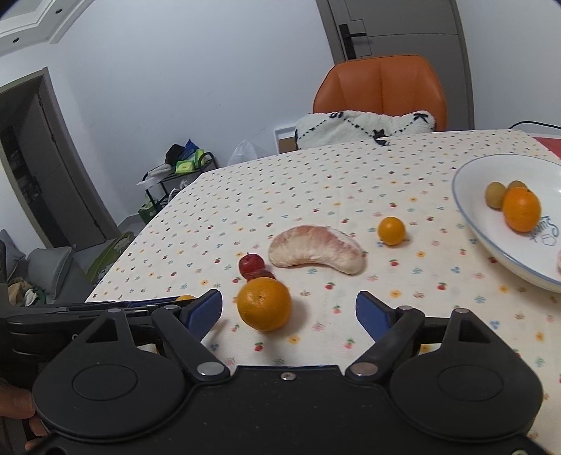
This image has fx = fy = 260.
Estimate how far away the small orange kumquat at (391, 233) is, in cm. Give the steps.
Real size ≈ 2.5 cm
Edge pixels: (391, 216), (391, 245)
Apparent size = 245 − 216 = 29 px
Distance from the camera = focal length × real size / apparent size = 260 × 2.5 / 29 = 22.4 cm
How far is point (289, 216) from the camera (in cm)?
31.2
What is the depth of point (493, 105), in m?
1.010
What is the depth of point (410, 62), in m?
0.676
